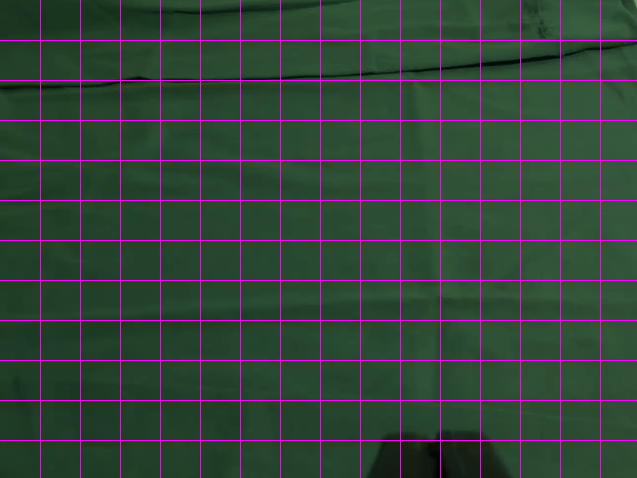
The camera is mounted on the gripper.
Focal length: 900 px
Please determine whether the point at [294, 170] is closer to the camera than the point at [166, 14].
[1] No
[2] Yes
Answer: [2] Yes
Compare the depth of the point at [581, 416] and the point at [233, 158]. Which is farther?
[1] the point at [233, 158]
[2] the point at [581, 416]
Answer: [1] the point at [233, 158]
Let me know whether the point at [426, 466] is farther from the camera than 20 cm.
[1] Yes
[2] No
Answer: [2] No
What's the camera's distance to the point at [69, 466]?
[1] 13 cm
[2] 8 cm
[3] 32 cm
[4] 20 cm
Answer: [3] 32 cm
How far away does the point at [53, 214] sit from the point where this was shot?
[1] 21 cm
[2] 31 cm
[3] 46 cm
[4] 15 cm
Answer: [3] 46 cm
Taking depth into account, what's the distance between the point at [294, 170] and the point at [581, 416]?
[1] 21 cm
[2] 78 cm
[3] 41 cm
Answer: [1] 21 cm
